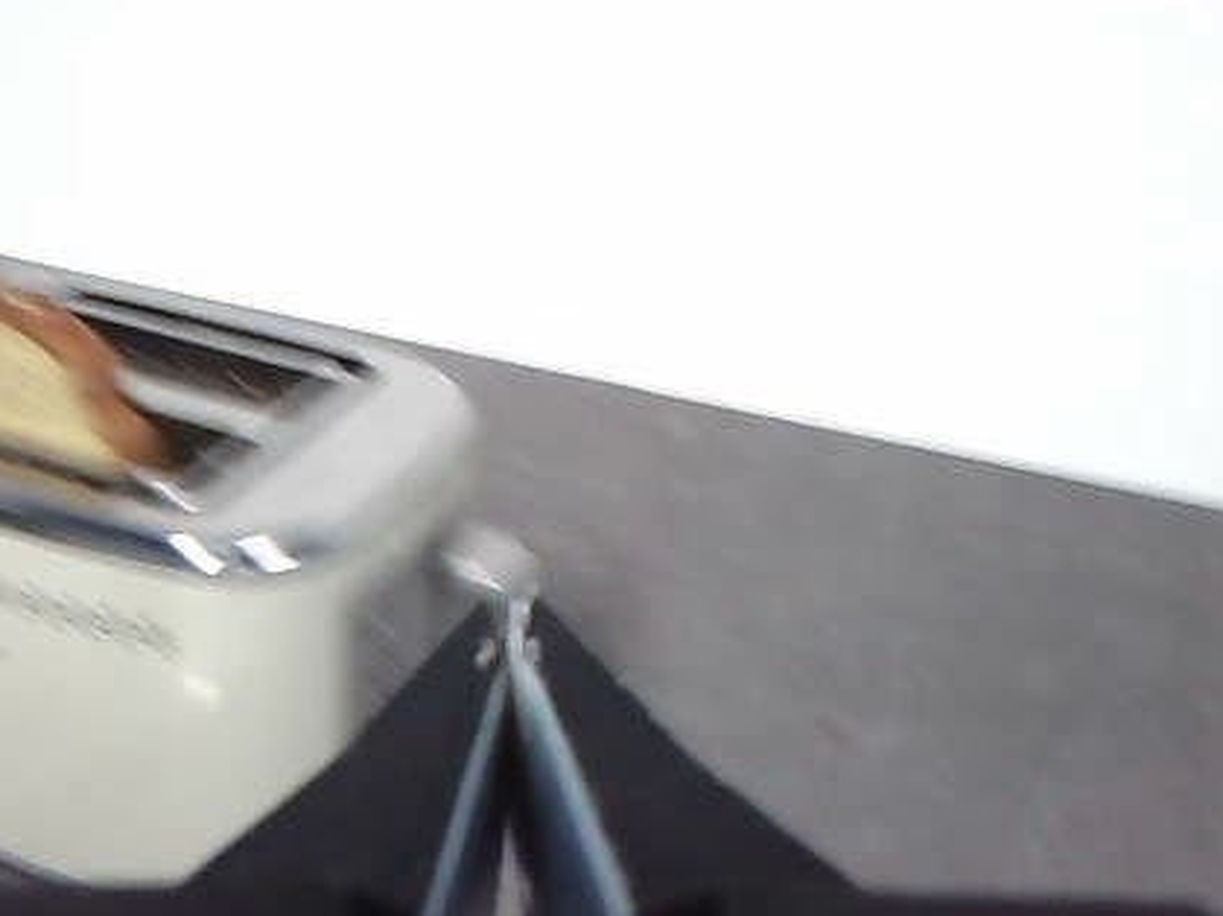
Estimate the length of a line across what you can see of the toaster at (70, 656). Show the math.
Actual size ≈ 22.1 cm
Edge pixels: (28, 867), (144, 289)
Size in pixels = √((144 - 28)² + (867 - 289)²) = 590 px
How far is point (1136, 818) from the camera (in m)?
0.539
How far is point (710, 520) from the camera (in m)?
0.719
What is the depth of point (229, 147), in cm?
89.8
